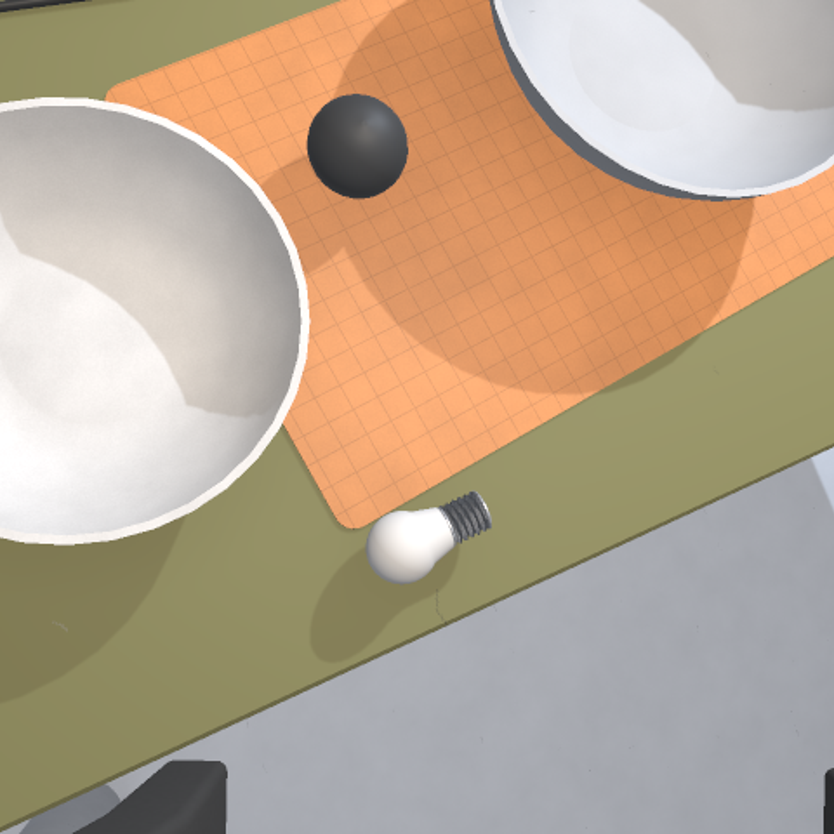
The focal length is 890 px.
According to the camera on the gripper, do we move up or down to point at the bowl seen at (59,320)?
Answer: To line up on the bowl seen at (59,320), the camera view shows the gripper should go up.
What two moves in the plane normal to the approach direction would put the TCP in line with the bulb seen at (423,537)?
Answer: Pointing the fingers straight at the bulb seen at (423,537) calls for a shift of 25 mm left and 18 mm up.
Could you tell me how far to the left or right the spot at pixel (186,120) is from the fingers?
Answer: The sideways correction needed to align the end effector with the spot at pixel (186,120) is 121 mm left.
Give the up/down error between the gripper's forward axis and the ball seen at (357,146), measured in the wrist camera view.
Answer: In end-effector coordinates, the vertical delta from the gripper's pointing axis to the ball seen at (357,146) is 165 mm up.
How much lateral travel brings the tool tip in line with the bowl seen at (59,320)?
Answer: Centering the tool tip on the bowl seen at (59,320) calls for a sideways translation of 159 mm left.
